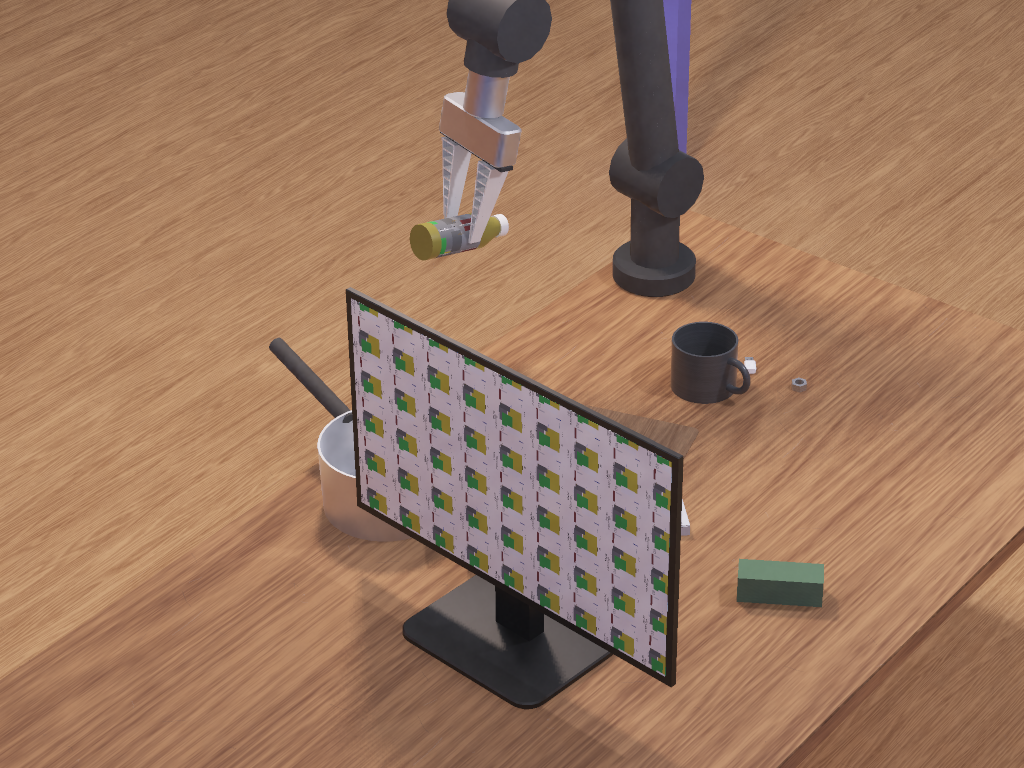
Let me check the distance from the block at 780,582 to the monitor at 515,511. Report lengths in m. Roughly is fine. Best guess: 0.4 meters.
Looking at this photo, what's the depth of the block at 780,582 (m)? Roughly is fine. I'd say 3.0 meters.
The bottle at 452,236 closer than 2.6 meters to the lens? nope
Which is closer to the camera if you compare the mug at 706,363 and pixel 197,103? The mug at 706,363 is in front.
